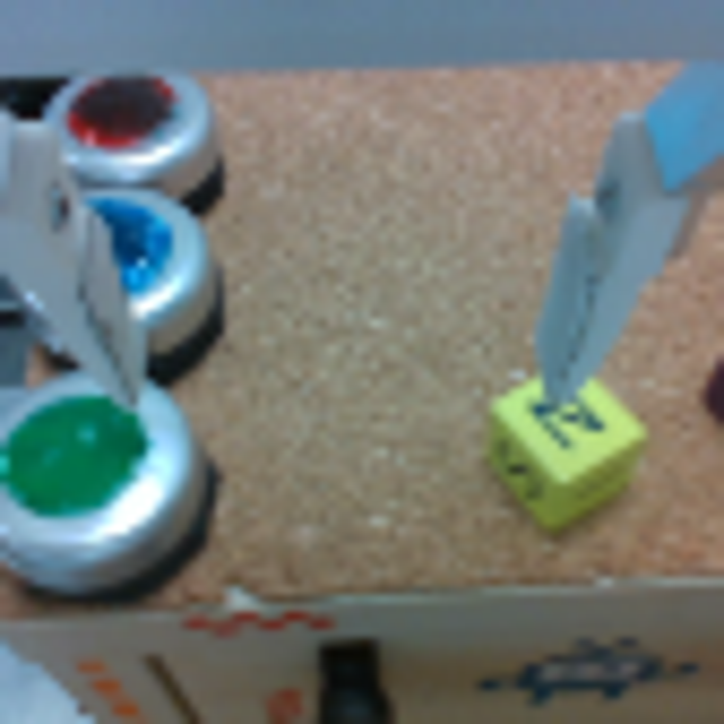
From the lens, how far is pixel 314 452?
1.040 ft

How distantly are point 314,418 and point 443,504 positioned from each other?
5.6 cm

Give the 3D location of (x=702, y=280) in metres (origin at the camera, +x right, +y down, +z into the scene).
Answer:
(0.129, -0.033, 0.356)

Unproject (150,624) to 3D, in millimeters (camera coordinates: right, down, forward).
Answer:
(-72, 86, 300)

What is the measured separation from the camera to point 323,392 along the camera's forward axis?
332 millimetres

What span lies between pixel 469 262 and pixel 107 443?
164mm

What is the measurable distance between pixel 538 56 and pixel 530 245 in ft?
3.758

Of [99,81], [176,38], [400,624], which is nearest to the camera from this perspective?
[400,624]

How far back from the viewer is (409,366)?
337mm

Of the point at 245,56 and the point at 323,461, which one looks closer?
the point at 323,461

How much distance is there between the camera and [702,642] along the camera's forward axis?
0.348 m

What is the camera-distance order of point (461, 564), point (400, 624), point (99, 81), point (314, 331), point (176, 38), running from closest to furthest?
point (461, 564) < point (400, 624) < point (314, 331) < point (99, 81) < point (176, 38)

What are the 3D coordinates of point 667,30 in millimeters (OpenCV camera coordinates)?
(445, -501, 1375)

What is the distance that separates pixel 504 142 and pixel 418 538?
19.5 cm

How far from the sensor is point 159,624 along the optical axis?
0.986 ft

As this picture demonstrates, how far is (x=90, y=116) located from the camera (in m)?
0.360

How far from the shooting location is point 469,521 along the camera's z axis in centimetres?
30.1

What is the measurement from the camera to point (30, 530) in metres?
0.267

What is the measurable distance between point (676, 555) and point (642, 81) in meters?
0.235

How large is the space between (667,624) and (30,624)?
0.219 m

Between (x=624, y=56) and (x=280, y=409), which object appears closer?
(x=280, y=409)

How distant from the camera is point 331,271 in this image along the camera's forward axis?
365 mm

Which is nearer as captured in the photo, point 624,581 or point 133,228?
point 624,581
